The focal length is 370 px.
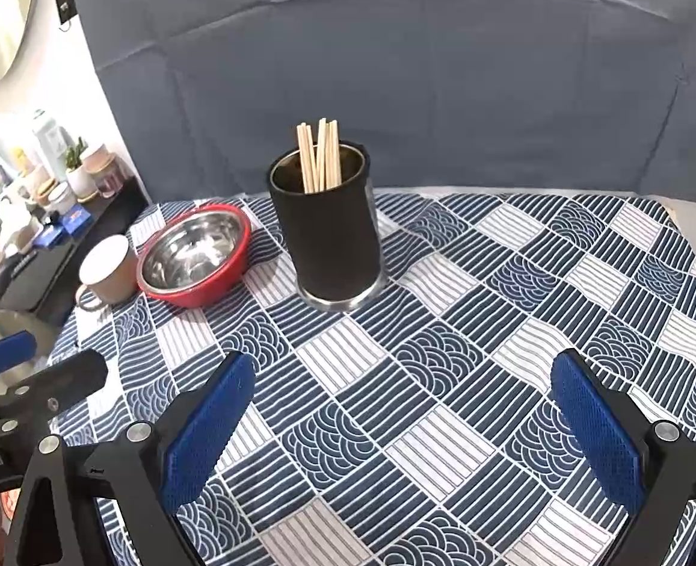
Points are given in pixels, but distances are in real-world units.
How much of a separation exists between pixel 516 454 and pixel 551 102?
0.44 metres

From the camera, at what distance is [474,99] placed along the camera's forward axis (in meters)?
0.43

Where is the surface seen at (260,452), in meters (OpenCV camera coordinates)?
(-0.090, 0.168, 0.335)

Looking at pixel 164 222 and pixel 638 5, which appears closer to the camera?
pixel 638 5

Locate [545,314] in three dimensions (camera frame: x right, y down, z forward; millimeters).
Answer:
(222, 39, 378)

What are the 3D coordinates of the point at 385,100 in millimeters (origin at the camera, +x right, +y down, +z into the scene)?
(46, -246, 457)

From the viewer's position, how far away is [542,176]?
1.627 feet

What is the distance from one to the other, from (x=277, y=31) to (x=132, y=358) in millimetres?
472

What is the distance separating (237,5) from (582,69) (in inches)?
18.51

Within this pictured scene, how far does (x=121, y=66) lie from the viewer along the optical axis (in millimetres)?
463

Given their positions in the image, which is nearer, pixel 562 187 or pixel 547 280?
pixel 547 280

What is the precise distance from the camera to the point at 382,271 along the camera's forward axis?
17.64 inches

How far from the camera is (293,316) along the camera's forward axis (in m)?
0.44

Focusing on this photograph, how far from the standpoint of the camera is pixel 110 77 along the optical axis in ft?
1.58

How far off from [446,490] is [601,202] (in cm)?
47.4

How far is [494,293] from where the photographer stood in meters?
0.41

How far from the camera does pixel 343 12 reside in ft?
1.22

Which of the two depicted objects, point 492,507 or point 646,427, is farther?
point 492,507

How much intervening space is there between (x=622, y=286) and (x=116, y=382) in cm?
66.9

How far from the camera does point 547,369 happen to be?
332 millimetres

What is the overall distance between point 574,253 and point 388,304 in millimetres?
262

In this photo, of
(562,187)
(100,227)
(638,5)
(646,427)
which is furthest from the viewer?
(100,227)

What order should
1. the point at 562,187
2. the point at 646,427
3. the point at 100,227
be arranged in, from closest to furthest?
the point at 646,427, the point at 562,187, the point at 100,227
